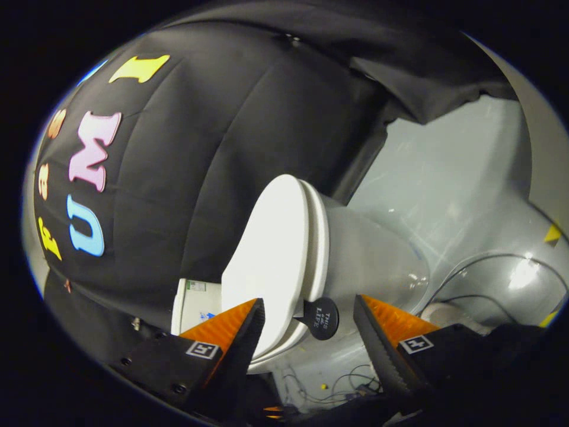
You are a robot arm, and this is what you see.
depth order the black cloth wall at pixel column 208, row 148 vs the grey floor at pixel column 444, row 172 - farther: the black cloth wall
the point at column 211, row 295 camera depth: 50 cm
the point at column 463, row 146 z-depth: 29 cm
camera range gap the point at column 268, row 115 over the point at column 405, row 204: 10 cm
measured depth of the point at column 348, row 176: 70 cm
farther from viewpoint the point at column 410, row 142 vs the point at column 206, row 195: the point at column 206, row 195
